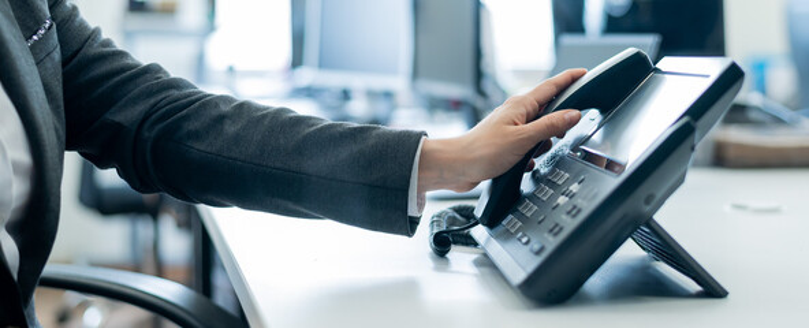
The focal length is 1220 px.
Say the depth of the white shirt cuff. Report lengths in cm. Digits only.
91.5
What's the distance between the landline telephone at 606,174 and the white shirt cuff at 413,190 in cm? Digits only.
15.6
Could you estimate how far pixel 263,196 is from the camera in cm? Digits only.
96.3
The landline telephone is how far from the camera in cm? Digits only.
83.0
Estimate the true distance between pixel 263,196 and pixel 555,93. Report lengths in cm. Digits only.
24.3
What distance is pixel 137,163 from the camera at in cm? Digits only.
102.2
